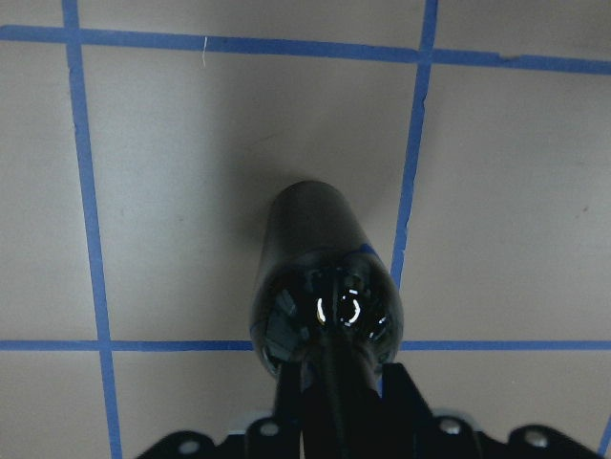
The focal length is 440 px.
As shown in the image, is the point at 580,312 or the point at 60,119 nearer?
the point at 60,119

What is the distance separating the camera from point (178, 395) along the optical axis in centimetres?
39.0

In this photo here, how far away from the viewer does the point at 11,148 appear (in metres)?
0.310

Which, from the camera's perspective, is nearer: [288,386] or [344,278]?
[288,386]

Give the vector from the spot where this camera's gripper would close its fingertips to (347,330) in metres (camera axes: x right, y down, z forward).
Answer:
(0.003, -0.018, 0.017)

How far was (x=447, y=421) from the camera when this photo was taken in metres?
0.114

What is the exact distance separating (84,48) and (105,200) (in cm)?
10.5

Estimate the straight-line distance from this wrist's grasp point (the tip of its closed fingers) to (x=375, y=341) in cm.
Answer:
3.0

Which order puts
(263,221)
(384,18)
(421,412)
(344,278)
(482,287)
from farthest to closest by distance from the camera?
1. (482,287)
2. (263,221)
3. (384,18)
4. (344,278)
5. (421,412)

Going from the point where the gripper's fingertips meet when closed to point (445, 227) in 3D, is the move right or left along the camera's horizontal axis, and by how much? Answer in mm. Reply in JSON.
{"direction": "right", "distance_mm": 98}

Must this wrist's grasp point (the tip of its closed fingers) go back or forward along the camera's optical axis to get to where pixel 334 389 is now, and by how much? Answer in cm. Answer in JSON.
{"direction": "back", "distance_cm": 2.0}

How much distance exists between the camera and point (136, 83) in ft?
0.993

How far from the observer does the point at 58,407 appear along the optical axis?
1.262 ft

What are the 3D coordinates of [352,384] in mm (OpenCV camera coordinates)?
(14, 50, 143)

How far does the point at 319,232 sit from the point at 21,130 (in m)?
0.233

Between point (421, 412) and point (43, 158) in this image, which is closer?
point (421, 412)

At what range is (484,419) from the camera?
42.8cm

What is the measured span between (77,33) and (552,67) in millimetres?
332

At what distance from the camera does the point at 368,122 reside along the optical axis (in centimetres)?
32.4

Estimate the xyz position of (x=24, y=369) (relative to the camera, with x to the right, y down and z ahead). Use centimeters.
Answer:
(-24.0, 11.8, 36.9)

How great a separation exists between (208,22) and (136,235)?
163 millimetres

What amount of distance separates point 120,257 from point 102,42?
0.155m

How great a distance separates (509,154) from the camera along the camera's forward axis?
0.341m

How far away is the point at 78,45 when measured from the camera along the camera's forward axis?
0.292 metres

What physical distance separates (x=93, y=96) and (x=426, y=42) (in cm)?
23.4

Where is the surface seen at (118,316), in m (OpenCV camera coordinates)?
(-0.156, 0.071, 0.360)

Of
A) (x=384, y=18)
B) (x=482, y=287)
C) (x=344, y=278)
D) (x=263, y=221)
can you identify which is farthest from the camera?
(x=482, y=287)
